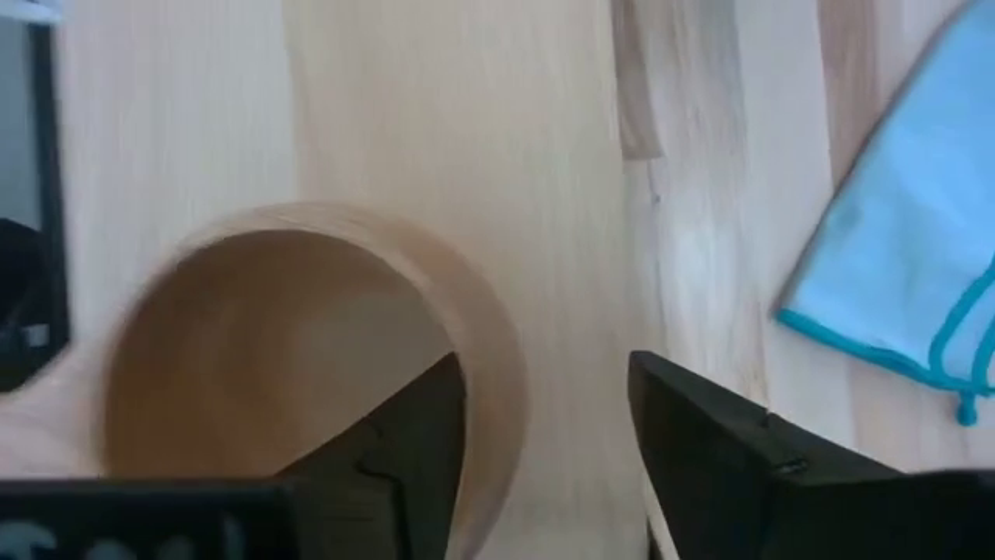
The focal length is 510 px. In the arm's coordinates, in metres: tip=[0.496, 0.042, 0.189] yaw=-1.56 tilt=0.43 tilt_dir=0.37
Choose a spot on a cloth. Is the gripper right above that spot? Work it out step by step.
Cloth: at (890, 294)
Spot straight below the gripper: (556, 350)
Gap right in the image: about 0.169 m
Gap up in the image: about 0.020 m
Image right, in the arm's axes = (cos(yaw), sin(yaw)) = (cos(-1.56), sin(-1.56)) = (0.011, -1.000)
Image up, in the arm's axes = (-sin(yaw), cos(yaw)) = (1.000, 0.011)
Move = gap right * image right + gap up * image up = 0.169 * (0.011, -1.000) + 0.020 * (1.000, 0.011) = (0.022, -0.169) m
Goal = tip + move = (0.496, 0.042) + (0.022, -0.169) = (0.518, -0.127) m
Distance to move = sqrt(0.022^2 + (-0.169)^2) = 0.170 m
Lined up (within 0.02 m)? 0.170 >= 0.02, so no
